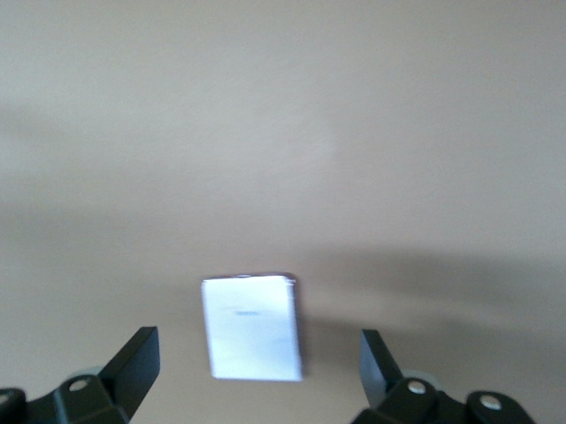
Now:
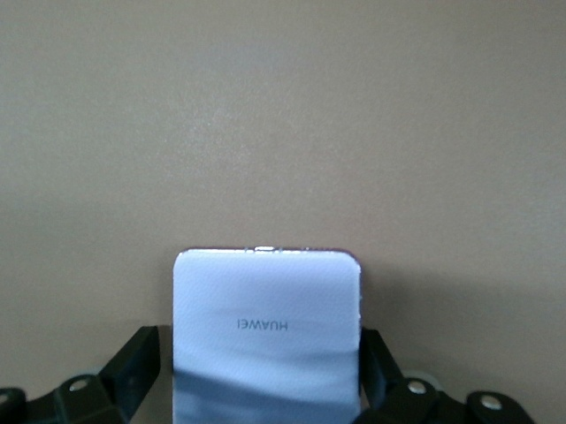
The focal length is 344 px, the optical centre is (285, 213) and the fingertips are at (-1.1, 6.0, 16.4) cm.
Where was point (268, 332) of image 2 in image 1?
[250, 318]
